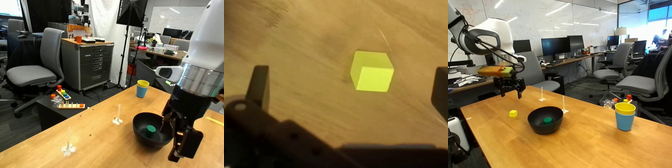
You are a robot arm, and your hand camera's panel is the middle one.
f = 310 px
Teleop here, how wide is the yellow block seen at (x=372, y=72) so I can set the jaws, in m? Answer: about 0.043 meters
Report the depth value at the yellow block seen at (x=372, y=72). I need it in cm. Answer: about 30.8 centimeters
